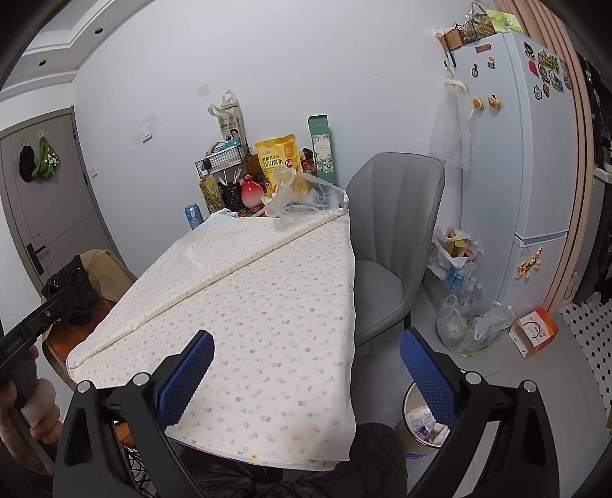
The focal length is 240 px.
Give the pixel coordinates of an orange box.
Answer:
(534, 331)

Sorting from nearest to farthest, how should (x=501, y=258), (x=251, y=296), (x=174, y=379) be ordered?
(x=174, y=379), (x=251, y=296), (x=501, y=258)

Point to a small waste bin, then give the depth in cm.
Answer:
[425, 421], 57.8 cm

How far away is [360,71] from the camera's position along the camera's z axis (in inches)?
33.27

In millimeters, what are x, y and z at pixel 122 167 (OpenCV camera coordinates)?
(-1314, -683, 1201)

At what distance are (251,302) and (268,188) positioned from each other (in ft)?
2.33

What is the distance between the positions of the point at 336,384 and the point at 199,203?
4.428 ft

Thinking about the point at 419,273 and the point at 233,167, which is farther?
the point at 233,167

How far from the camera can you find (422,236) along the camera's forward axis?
641 millimetres

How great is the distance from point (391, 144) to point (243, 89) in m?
0.81

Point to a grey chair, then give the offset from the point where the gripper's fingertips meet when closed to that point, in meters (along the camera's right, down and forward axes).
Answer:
(390, 238), offset (0.337, -0.136, 0.765)

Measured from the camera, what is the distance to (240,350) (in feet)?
1.17

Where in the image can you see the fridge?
(509, 153)

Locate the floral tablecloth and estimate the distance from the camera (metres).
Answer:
(268,326), 0.394 metres

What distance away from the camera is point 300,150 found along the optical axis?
110.0 centimetres

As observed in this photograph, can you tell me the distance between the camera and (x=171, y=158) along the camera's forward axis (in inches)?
45.89

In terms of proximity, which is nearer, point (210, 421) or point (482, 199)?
point (210, 421)

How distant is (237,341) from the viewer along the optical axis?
37.6 centimetres

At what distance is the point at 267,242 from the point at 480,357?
1133mm

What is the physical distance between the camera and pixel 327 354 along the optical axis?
12.66 inches

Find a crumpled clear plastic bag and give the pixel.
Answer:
[306, 199]

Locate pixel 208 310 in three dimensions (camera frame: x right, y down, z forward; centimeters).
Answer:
(-20.6, 10.0, 46.0)

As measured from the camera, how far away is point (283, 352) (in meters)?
0.34
